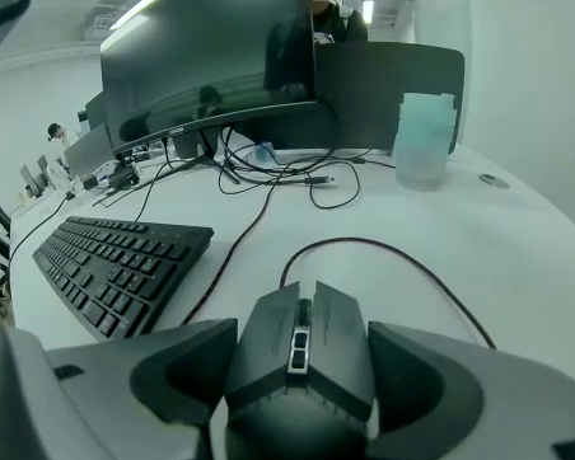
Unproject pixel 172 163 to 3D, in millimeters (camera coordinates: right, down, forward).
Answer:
(-390, -223, 584)

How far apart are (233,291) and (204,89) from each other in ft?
1.272

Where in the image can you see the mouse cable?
[403, 254]

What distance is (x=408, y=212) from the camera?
209 millimetres

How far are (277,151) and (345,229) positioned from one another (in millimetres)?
358

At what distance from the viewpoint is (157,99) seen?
350mm

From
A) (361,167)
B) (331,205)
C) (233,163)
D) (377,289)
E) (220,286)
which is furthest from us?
(233,163)

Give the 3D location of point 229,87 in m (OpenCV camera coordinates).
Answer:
(-0.113, -0.267, 0.307)

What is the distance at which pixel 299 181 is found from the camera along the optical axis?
0.995 feet

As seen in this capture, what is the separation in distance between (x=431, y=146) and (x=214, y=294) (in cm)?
30.3

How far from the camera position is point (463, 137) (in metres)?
1.258

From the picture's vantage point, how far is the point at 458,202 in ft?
0.692

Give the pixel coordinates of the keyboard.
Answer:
(120,258)

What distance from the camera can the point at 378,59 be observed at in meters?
0.288

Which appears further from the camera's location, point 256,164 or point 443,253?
point 256,164

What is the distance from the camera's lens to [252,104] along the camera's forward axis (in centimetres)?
31.3

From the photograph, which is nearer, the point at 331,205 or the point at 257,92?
the point at 331,205

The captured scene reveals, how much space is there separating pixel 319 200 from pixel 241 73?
0.915 feet

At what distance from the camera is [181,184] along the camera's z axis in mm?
396
